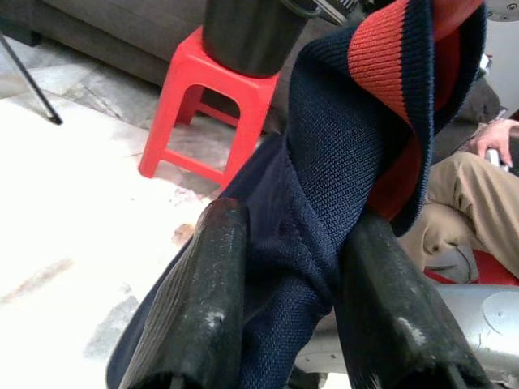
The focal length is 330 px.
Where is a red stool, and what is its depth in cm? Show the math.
Position in the image: (193, 72)
Edge pixels: (160, 97), (260, 130)
Size in pixels = √((260 − 160)² + (130 − 97)²) = 105 px
Physical size ≈ 28.3 cm
Distance from the camera = focal length × physical size / size in pixels = 330 × 28.3 / 105 = 88.9 cm
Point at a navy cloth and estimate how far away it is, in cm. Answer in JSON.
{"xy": [305, 185], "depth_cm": 7.8}
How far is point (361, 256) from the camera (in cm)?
6.9
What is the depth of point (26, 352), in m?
0.655
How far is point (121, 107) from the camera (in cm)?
120.3
